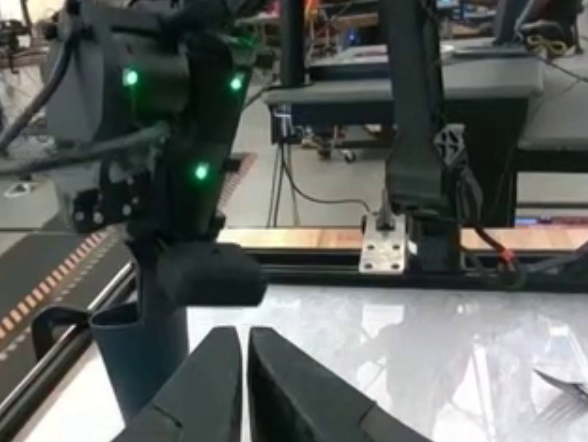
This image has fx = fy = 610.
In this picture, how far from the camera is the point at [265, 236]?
35.0 in
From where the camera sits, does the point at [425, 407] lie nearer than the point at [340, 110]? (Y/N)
Y
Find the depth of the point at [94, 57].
12.6 in
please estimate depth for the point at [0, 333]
92.3 in
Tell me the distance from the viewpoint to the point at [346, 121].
44.1 in
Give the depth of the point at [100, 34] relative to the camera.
12.5 in
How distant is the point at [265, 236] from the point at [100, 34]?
23.1 in
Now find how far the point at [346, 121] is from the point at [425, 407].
26.0 in
